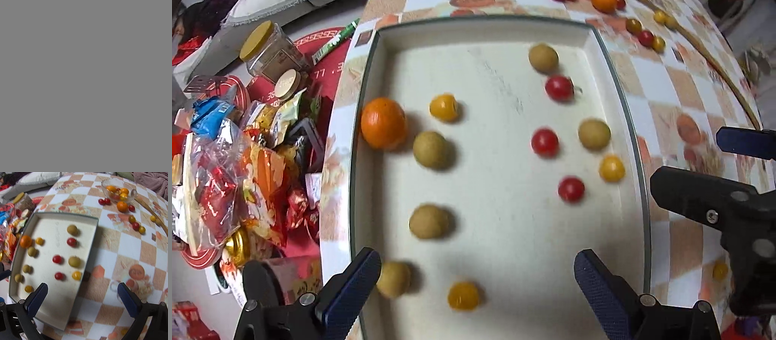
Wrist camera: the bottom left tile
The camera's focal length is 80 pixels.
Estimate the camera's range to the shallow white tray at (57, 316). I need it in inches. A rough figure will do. 7
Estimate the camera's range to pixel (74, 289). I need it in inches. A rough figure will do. 7
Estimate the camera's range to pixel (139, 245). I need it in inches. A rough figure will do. 8
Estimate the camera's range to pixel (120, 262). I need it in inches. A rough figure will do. 7
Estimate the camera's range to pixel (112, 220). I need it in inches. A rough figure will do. 8
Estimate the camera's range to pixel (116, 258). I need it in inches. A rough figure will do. 8
